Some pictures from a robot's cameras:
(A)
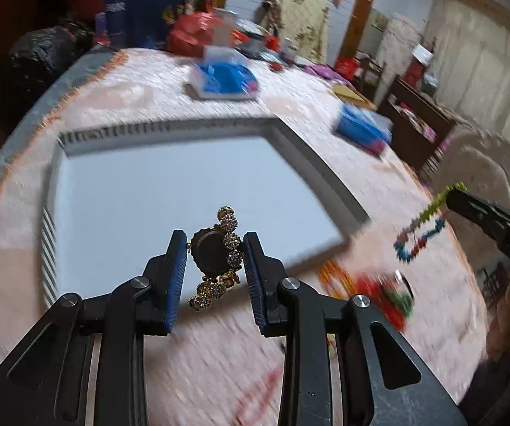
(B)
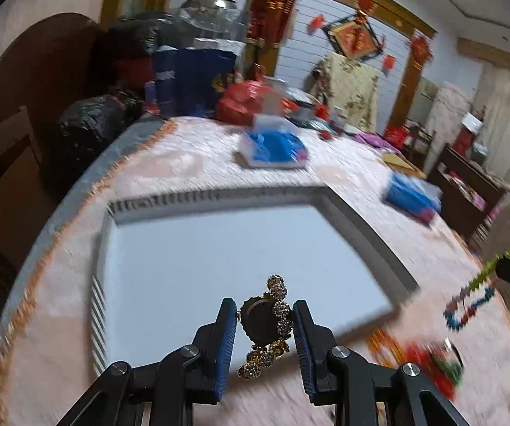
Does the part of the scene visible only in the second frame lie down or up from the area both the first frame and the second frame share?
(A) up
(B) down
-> (A)
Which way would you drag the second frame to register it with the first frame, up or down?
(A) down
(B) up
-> (B)
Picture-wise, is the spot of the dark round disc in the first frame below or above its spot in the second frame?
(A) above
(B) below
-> (A)
